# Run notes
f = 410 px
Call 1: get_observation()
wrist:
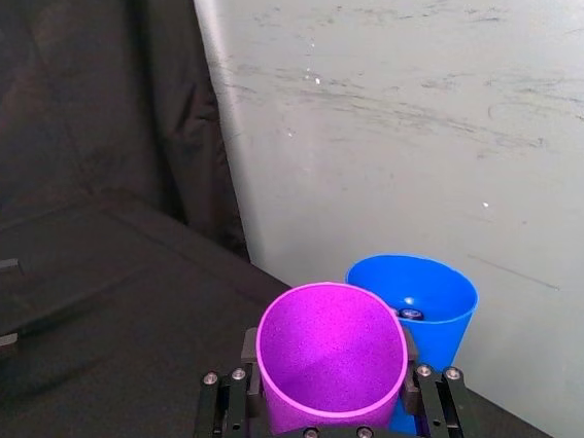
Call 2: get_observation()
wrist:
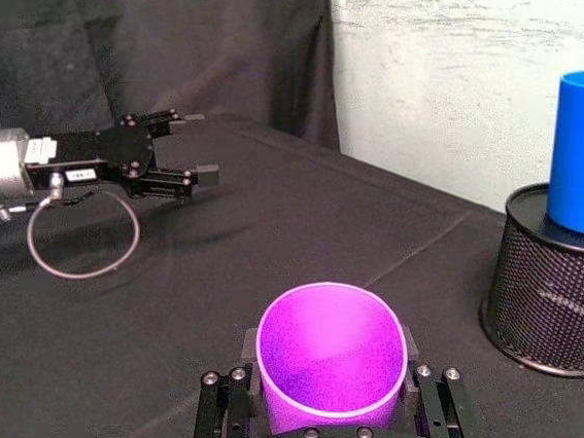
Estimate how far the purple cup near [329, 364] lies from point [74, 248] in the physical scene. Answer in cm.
roughly 35.9cm
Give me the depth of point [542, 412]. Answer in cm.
roughly 23.8cm
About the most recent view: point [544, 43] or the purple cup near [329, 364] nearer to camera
the purple cup near [329, 364]
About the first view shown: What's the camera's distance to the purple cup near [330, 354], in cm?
roughly 17.2cm
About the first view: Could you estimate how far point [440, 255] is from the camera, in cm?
roughly 64.8cm
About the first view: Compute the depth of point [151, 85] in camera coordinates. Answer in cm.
roughly 80.9cm
